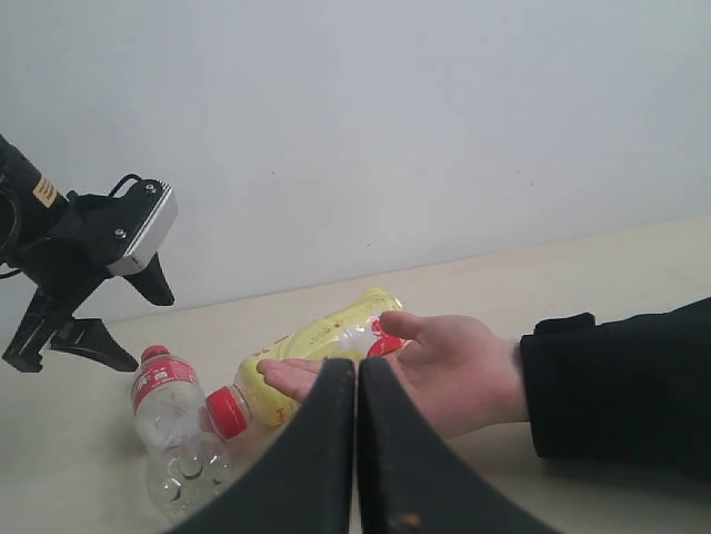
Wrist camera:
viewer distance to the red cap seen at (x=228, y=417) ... 0.458 m.
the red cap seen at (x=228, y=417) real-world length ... 0.039 m.
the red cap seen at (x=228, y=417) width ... 0.024 m.
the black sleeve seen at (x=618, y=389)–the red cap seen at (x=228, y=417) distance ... 0.304 m.
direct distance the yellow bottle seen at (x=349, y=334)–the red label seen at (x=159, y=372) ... 0.176 m.
